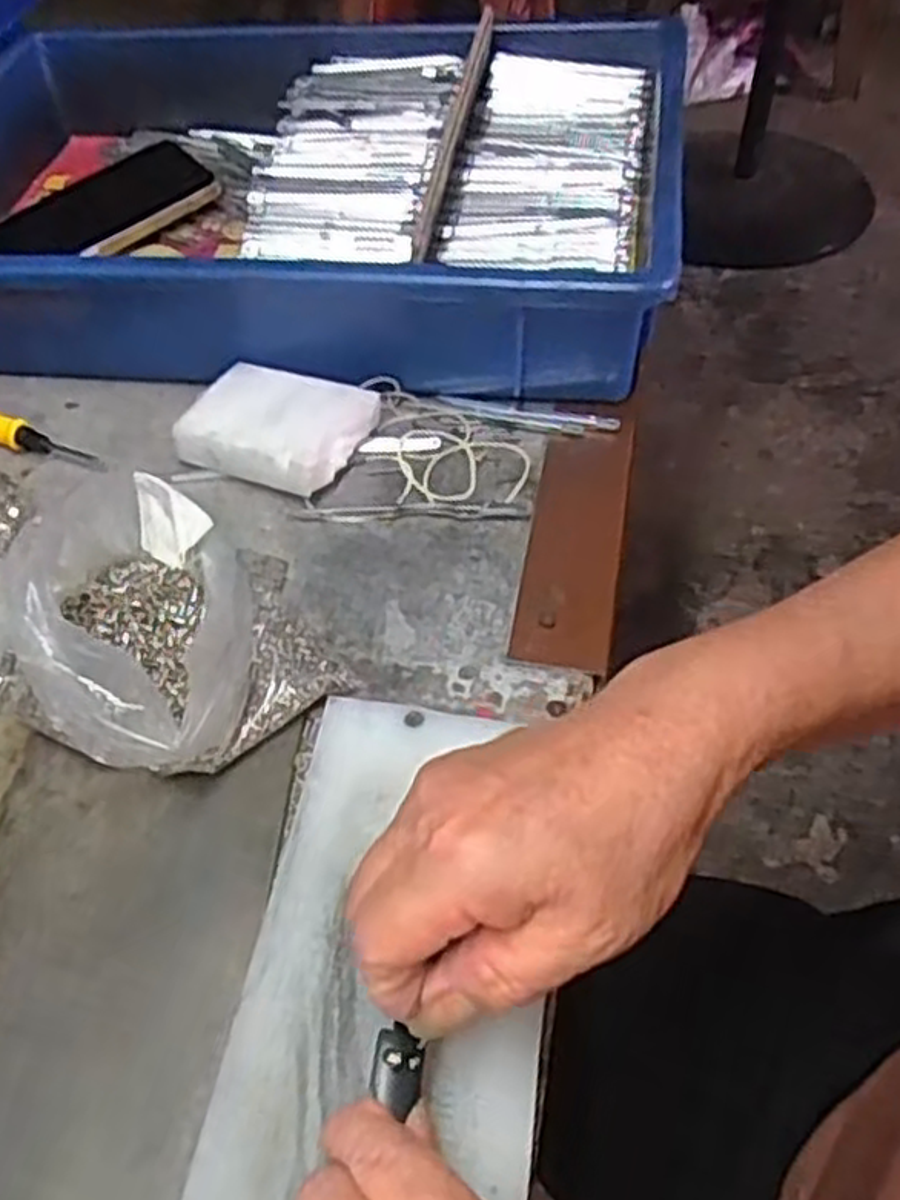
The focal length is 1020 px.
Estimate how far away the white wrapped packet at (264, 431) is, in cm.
49.3
